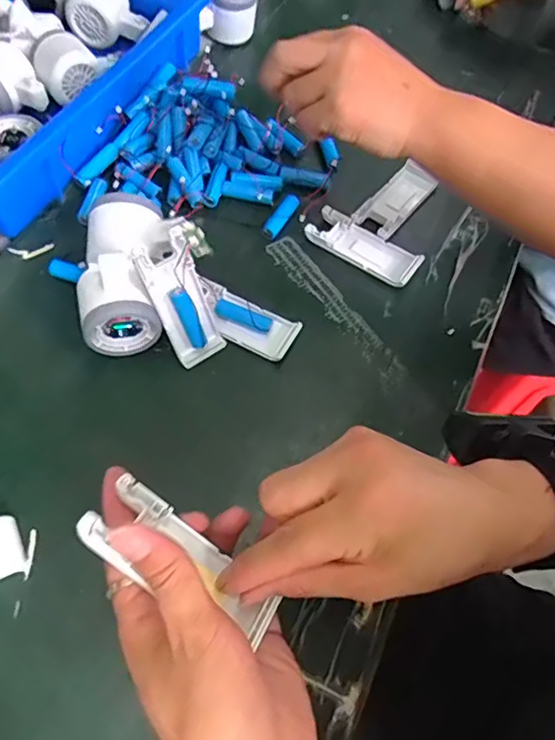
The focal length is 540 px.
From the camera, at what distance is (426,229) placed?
1.671 ft

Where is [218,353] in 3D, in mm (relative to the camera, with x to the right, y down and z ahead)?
(-48, -13, 439)

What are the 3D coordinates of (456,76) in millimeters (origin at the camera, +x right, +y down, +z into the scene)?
(215, -353, 669)

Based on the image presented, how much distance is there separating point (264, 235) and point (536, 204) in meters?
0.229

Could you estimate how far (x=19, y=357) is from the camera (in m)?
0.421

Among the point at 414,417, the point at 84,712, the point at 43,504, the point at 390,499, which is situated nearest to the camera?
the point at 390,499

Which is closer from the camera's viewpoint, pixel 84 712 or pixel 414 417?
pixel 84 712

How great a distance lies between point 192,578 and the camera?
0.233 meters

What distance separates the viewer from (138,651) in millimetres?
239

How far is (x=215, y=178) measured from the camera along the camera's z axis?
1.736 ft

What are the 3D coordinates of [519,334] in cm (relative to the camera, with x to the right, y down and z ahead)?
(31.5, -4.6, 71.7)

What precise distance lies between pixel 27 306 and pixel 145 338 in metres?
0.111

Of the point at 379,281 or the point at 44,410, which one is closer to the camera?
the point at 44,410

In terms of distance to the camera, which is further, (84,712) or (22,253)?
(22,253)

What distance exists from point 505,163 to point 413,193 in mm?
170

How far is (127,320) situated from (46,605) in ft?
0.660

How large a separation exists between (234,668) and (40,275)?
14.37 inches

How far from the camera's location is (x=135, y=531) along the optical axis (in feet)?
0.764

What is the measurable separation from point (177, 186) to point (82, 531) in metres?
0.358

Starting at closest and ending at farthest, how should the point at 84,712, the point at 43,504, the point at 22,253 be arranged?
the point at 84,712 < the point at 43,504 < the point at 22,253

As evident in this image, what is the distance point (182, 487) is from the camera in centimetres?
38.3

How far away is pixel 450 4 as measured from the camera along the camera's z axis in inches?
28.15

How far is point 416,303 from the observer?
47.8 cm
